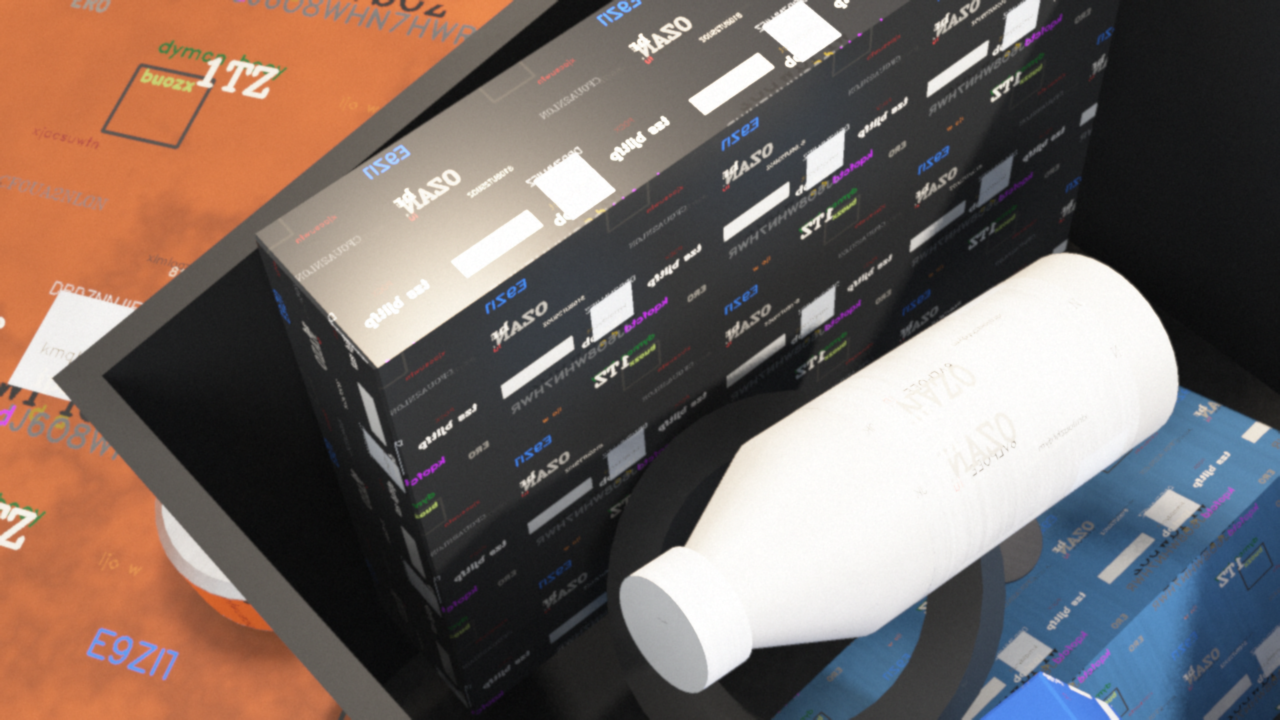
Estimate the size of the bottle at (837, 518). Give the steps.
Physical size ≈ 15.2 cm
Edge pixels: (640, 650), (1151, 309)
Size in pixels = √((1151 - 640)² + (650 - 309)²) = 614 px
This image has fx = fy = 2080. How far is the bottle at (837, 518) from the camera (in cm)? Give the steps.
Depth = focal length · physical size / size in pixels = 2080 · 15.2 / 614 = 51.5 cm
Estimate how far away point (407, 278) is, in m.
0.464
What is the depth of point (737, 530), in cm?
46.6
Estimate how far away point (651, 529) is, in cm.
56.8
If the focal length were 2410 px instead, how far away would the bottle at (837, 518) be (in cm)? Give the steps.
Depth = focal length · physical size / size in pixels = 2410 · 15.2 / 614 = 59.7 cm
